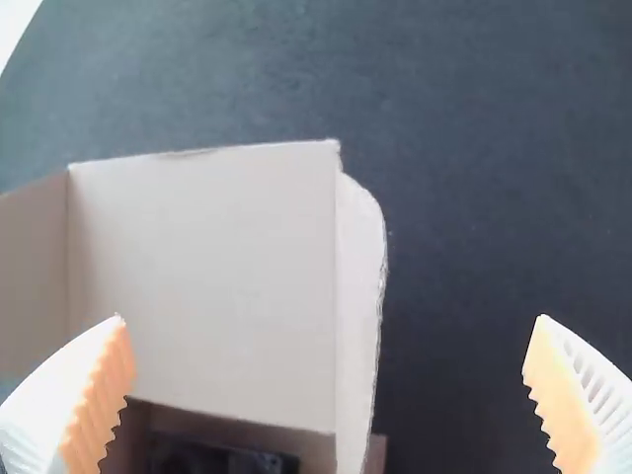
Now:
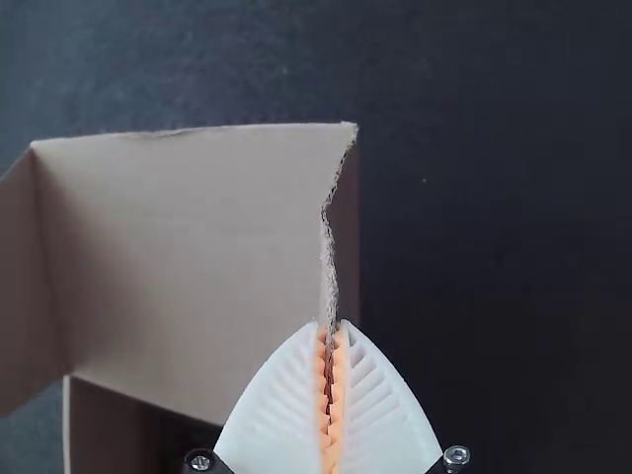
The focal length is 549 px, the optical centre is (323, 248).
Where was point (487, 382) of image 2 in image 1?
[447, 399]
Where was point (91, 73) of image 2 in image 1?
[96, 144]
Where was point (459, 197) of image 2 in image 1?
[418, 245]
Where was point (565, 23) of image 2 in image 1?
[511, 98]
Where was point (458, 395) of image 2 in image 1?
[422, 412]
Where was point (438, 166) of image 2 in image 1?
[401, 221]
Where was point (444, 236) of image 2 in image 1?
[406, 277]
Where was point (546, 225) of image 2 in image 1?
[494, 264]
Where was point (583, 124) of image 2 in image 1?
[525, 180]
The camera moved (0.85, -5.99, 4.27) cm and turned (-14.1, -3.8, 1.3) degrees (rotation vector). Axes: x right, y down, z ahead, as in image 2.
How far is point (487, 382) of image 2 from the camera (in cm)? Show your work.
Same point in image 1: (447, 399)
Lens distortion: too large to triangulate
Estimated depth ≈ 27.0 cm
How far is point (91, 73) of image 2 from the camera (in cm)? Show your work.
Same point in image 1: (96, 144)
Lens distortion: too large to triangulate
Estimated depth ≈ 41.3 cm
